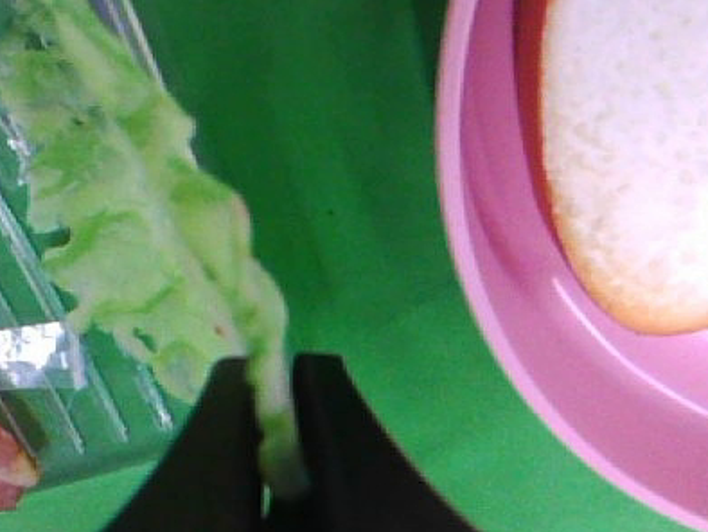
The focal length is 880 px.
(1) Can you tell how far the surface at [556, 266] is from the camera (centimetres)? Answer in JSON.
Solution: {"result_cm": 17.2}
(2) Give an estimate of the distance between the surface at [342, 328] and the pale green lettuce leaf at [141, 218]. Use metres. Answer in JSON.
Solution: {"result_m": 0.051}
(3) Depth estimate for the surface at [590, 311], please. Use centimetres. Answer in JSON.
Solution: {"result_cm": 18.0}
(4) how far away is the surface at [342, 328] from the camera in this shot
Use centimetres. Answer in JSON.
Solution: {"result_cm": 19.6}
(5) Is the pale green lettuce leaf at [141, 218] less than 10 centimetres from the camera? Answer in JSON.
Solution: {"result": false}
